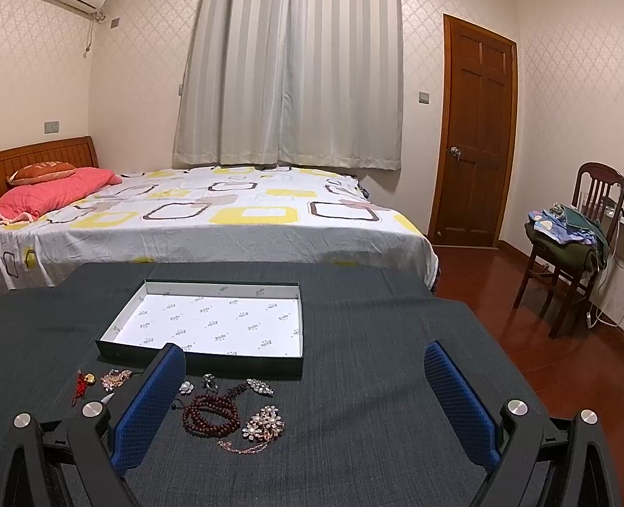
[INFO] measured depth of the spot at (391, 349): 44.9 centimeters
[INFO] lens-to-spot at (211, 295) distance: 56.5 centimeters
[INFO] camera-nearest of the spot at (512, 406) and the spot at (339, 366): the spot at (512, 406)
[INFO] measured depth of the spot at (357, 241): 80.0 centimeters
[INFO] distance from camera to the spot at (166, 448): 25.4 centimeters
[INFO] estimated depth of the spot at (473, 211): 235.4 centimeters
